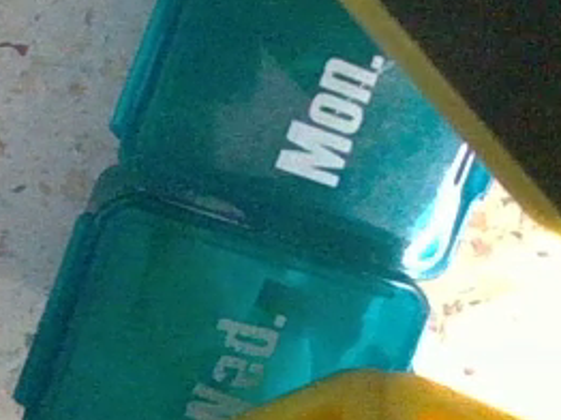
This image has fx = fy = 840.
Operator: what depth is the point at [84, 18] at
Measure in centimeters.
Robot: 11 cm.
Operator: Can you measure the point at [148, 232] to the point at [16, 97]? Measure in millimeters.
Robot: 33 mm.
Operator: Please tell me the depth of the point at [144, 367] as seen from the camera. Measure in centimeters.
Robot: 9 cm.
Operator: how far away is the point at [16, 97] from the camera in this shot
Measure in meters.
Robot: 0.11 m.
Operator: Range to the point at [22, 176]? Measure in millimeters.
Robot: 111 mm.
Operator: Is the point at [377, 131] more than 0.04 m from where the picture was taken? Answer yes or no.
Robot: Yes.
